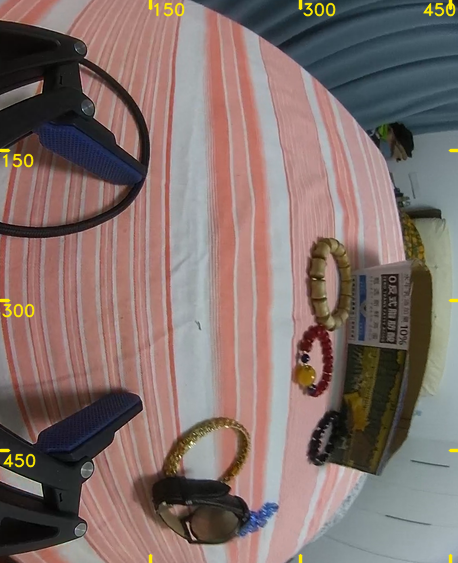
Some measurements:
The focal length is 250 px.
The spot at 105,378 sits 9.9 cm from the camera.
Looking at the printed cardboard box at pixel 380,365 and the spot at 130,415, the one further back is the printed cardboard box at pixel 380,365.
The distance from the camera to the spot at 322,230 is 23.3 cm.
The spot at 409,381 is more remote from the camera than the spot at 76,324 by 25.2 cm.
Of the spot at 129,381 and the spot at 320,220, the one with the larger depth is the spot at 320,220.
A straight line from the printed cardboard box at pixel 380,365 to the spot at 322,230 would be 16.6 cm long.
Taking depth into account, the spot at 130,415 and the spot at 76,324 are 4.6 cm apart.
